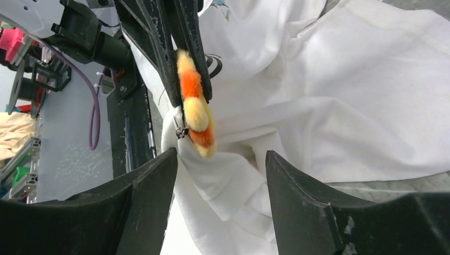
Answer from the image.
(1) Would the white garment @ (331, 90) remain out ahead of the end effector after it moves 5.6 cm forward?
Solution: Yep
(2) Give the lateral move that would center the gripper on the white garment @ (331, 90).
Solution: 11.1 cm right
